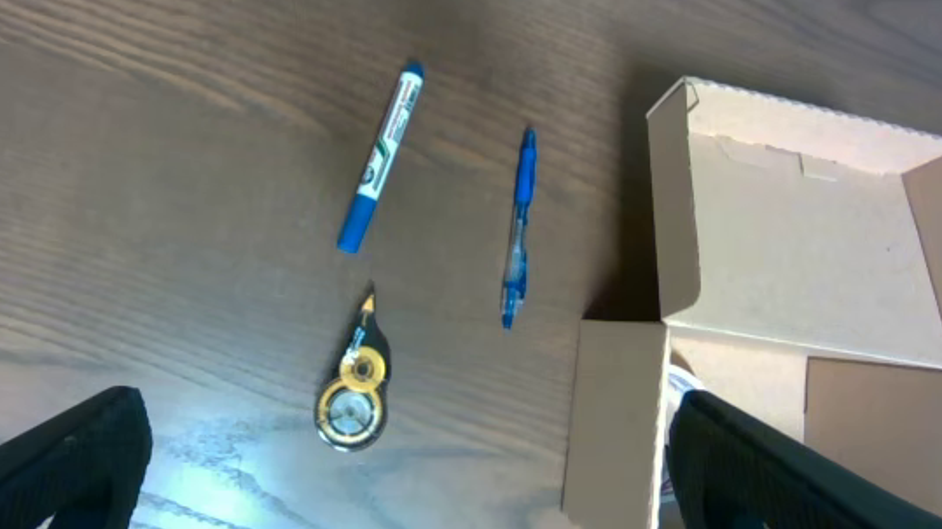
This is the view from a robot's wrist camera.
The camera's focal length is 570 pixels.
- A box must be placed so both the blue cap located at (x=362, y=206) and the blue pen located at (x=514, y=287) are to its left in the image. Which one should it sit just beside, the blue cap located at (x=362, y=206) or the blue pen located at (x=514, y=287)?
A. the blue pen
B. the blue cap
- A
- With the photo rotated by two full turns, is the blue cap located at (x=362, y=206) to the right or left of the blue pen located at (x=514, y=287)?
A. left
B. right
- A
